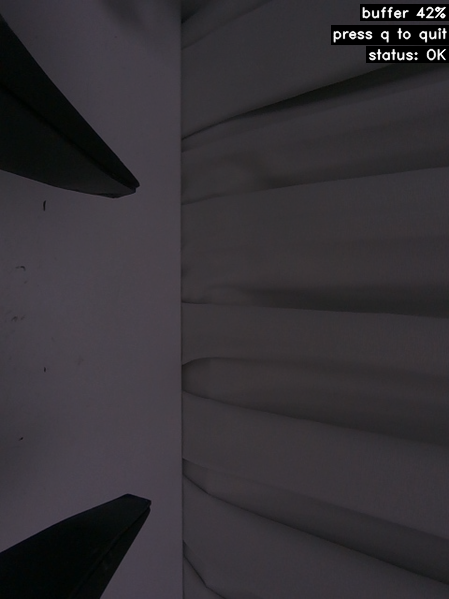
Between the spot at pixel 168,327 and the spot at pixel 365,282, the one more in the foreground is the spot at pixel 365,282.
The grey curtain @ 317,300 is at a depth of 42 centimeters.
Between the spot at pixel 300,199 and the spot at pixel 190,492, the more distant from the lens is the spot at pixel 190,492.
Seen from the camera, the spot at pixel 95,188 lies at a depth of 9 centimeters.
